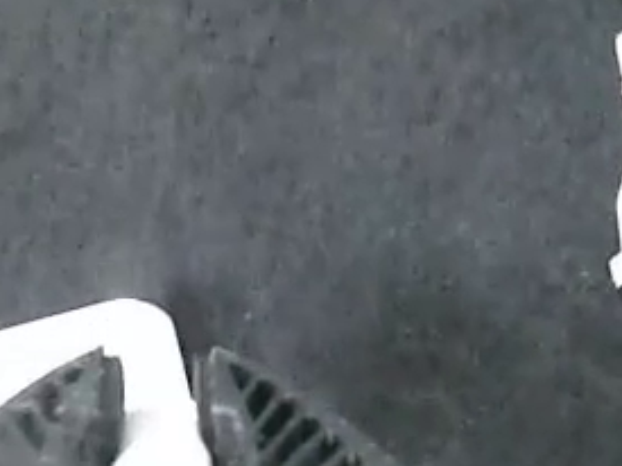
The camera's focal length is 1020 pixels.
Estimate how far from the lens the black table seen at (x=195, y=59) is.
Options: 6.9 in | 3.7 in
6.9 in
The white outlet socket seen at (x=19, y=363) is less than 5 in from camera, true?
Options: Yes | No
No
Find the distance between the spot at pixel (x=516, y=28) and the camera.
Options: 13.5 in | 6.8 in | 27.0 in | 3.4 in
6.8 in
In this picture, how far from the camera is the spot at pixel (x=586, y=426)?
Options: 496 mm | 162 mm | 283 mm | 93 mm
162 mm
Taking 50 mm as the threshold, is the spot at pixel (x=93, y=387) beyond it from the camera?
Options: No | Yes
Yes
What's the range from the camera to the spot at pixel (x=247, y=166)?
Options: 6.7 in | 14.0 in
6.7 in
